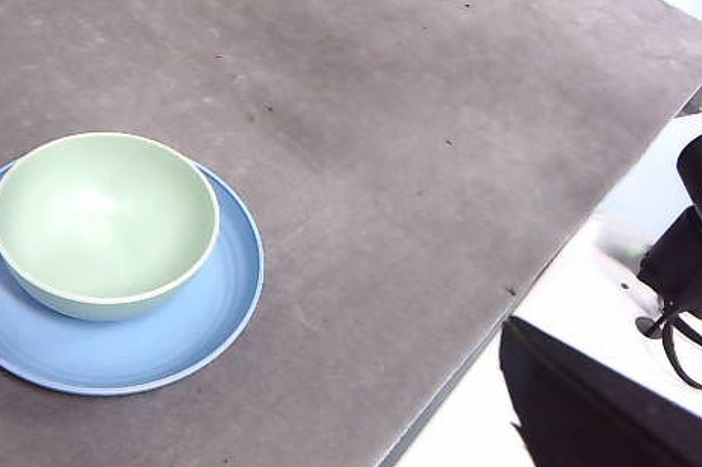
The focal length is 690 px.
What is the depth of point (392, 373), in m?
0.45
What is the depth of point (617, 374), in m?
0.10
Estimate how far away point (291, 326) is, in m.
0.46
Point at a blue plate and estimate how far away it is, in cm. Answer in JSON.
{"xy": [60, 352], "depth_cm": 41.5}
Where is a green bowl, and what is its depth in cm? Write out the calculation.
Position in the image: (104, 218)
Endpoints: (14, 276), (195, 167)
Size in the image = sqrt((195 - 14)^2 + (276 - 167)^2) = 211 px
Real size: about 14.1 cm
Distance from the camera = focal length * real size / size in the image = 690 * 14.1 / 211 = 46.1 cm
